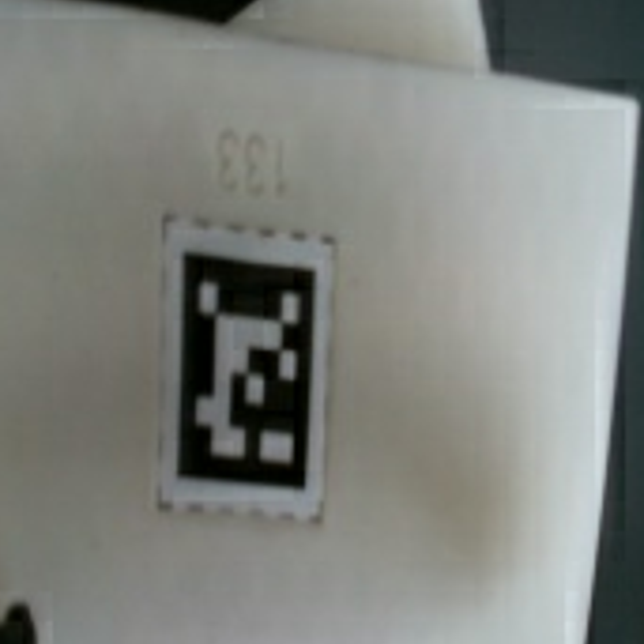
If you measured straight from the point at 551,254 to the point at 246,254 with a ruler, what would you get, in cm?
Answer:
4.9 cm
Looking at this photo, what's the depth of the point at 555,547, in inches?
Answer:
4.1 in
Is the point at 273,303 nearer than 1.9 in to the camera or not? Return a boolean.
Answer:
false
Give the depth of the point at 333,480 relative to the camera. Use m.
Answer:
0.095 m
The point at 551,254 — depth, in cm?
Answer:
9.7 cm
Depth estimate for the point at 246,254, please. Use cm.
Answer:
8.9 cm
